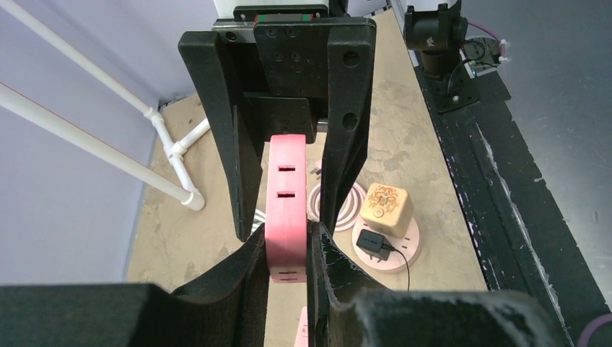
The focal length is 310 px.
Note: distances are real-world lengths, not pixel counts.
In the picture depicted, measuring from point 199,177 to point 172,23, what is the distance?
0.398 m

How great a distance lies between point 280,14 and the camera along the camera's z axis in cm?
15.2

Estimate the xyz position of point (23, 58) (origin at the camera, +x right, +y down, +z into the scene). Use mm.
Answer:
(-604, -246, 646)

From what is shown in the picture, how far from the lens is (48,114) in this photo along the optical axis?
41.8 centimetres

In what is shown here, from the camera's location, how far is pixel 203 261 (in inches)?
24.62

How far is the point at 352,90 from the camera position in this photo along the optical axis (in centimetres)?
15.0

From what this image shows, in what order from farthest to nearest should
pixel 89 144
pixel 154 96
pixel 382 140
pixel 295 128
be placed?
pixel 154 96
pixel 382 140
pixel 89 144
pixel 295 128

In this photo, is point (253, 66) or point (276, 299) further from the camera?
point (276, 299)

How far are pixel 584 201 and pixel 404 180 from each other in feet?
0.768

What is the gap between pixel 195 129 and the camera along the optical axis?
0.782 m

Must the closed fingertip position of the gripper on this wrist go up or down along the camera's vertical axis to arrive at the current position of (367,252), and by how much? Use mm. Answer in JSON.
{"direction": "down", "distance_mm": 86}

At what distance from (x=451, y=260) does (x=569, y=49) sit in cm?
39.2

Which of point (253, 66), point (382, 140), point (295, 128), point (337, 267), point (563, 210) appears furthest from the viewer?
point (382, 140)

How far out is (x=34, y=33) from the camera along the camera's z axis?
2.228 feet

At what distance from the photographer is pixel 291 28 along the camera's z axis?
0.146 metres

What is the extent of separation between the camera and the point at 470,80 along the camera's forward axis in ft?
1.757

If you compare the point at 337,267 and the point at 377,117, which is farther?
the point at 377,117

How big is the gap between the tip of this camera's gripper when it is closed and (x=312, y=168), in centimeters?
46.1

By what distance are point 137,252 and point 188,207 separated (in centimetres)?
16.0

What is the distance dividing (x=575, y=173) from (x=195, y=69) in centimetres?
49.2

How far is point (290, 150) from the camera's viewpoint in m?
0.139

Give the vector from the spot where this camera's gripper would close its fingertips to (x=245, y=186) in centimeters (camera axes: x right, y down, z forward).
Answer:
(-3.1, -1.8, 3.9)

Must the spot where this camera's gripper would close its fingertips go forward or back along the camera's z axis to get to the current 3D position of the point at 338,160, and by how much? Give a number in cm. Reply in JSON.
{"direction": "forward", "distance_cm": 1.9}

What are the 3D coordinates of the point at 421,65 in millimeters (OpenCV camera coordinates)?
(218, -218, 609)

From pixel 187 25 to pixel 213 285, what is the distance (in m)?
0.867

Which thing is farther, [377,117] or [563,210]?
[377,117]

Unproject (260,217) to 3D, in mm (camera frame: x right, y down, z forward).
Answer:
(-95, 77, 584)
